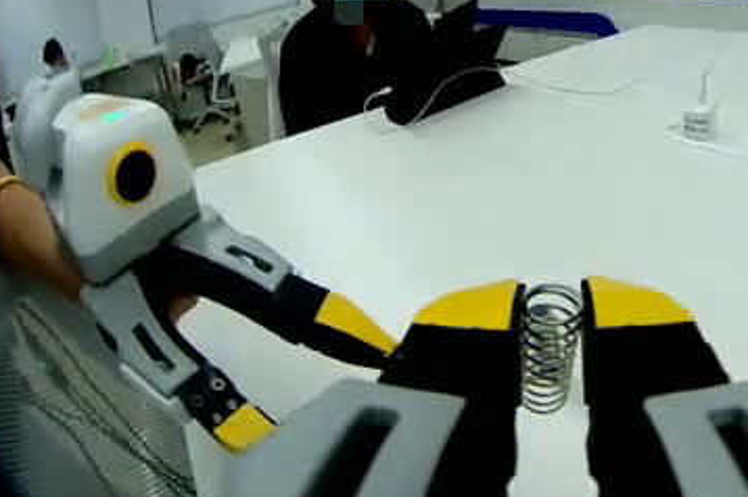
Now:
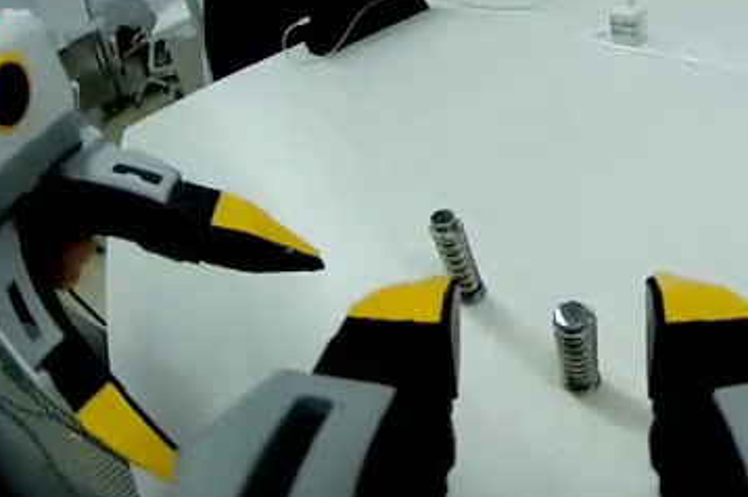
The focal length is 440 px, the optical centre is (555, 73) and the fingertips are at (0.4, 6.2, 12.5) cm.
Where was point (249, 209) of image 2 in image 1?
[352, 311]
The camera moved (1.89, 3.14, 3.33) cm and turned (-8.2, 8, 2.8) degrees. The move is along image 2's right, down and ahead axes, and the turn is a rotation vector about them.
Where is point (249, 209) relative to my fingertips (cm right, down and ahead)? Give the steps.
Same point in image 1: (352, 311)
Lens distortion: too large to triangulate
Depth by eye ≈ 13.7 cm
Right of the camera ≈ -12.1 cm
Down from the camera ≈ 5.4 cm
Offset = (right, down, depth) - fingertips = (-12.1, 5.4, 13.7) - (0.4, 6.2, 12.5) = (-12.5, -0.8, 1.2) cm
Between the fingers? no
